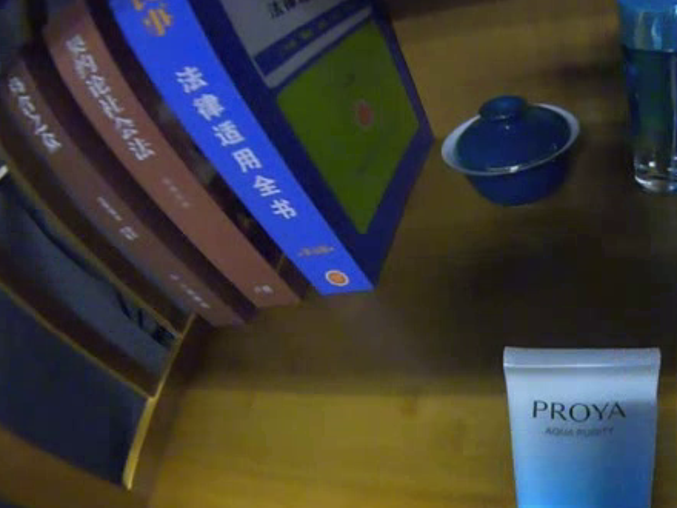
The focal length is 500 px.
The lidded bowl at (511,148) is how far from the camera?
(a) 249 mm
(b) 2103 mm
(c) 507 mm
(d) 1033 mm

a

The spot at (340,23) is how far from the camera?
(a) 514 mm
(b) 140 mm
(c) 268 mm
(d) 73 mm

c

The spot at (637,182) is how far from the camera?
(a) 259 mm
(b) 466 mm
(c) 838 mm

a

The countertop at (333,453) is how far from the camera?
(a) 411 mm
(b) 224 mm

b

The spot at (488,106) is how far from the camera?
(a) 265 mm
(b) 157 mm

a

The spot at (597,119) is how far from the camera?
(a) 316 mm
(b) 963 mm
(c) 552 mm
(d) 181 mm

a

